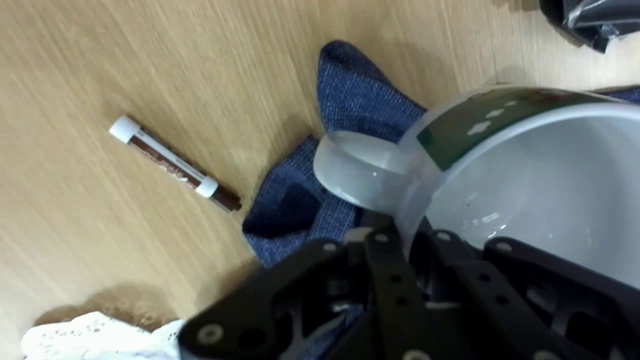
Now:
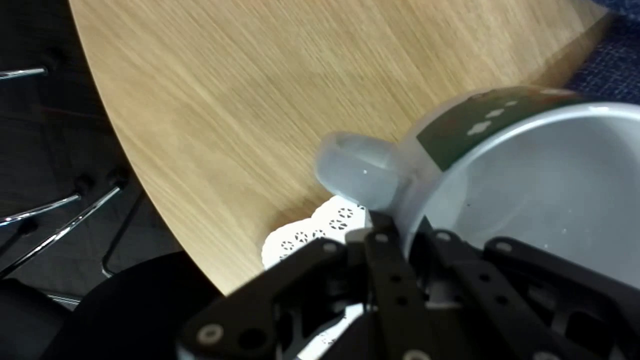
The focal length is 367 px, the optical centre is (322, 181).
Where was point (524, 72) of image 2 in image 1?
[221, 267]
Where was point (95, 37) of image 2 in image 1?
out of view
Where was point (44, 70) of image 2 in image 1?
out of view
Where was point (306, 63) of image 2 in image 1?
[75, 230]
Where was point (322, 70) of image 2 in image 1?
[88, 236]
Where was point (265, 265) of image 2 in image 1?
[18, 351]
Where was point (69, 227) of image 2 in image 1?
out of view
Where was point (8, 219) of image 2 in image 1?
out of view
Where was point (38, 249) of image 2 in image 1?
out of view
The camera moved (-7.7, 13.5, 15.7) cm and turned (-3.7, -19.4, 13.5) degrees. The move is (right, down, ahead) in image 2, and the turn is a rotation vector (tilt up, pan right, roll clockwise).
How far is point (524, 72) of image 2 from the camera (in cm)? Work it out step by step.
In image 1: (221, 267)
Lens distortion: small
With the camera's turn undone = (221, 267) rotated by (3.7, 19.4, -13.5) degrees = (366, 246)
Parallax in y = 246 - 72 = 174 px
Pixels from centre = 246 - 181 = 65 px
Depth = (focal length · move down - pixels from centre · move ahead) / parallax = (367 · 13.5 - 65 · 15.7) / 174 = (4954.5 - 1020.5) / 174 = 3934 / 174 = 22.6 cm
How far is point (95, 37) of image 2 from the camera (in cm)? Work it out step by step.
In image 1: out of view, so can't triangulate
Depth ≈ 24.4 cm
